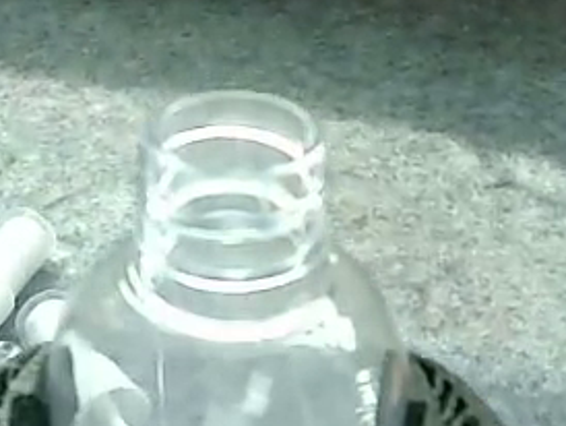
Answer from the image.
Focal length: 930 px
**Question:** Give me the range from the camera to the surface at 269,46.
Options: 8 inches | 14 inches
**Answer:** 14 inches

**Question:** Depth reading at the surface at 114,92?
Options: 6 inches | 13 inches
**Answer:** 13 inches

**Question:** The surface at 395,1 — depth?
Options: 25 inches | 42 inches | 14 inches | 8 inches
**Answer:** 14 inches

**Question:** Checking: how far is the surface at 79,187 from my camera right now?
Options: 6 inches | 12 inches
**Answer:** 12 inches

**Question:** What's the range from the camera to the surface at 1,329?
Options: 5 inches | 10 inches
**Answer:** 10 inches

